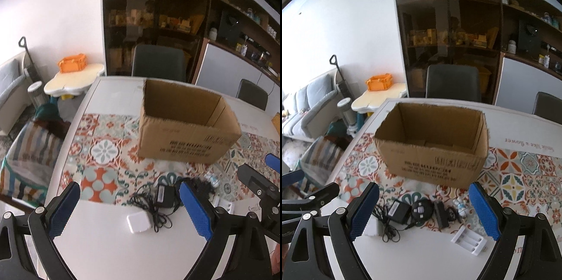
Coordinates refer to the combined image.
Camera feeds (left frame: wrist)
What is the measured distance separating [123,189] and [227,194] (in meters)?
0.300

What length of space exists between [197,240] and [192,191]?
26.2 centimetres

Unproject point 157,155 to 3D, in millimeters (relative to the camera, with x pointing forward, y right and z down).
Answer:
(333, 45, 40)

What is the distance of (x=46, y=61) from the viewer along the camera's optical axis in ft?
3.969

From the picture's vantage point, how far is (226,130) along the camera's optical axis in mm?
302

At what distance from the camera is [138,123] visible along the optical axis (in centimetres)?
43.3

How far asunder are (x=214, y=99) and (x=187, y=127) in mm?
189

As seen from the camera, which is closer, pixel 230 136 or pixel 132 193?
pixel 230 136

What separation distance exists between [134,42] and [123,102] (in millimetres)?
873

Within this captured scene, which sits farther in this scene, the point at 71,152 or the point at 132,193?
the point at 71,152

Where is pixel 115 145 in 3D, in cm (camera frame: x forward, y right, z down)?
(37.4, -7.0, 1.5)

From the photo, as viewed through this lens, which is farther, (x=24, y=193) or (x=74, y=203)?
(x=24, y=193)

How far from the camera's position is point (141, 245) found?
22.2 centimetres

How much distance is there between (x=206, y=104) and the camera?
35.4 cm

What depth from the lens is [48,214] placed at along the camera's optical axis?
0.058 metres

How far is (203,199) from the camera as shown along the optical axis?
8.1cm

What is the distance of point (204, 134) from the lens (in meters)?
0.247
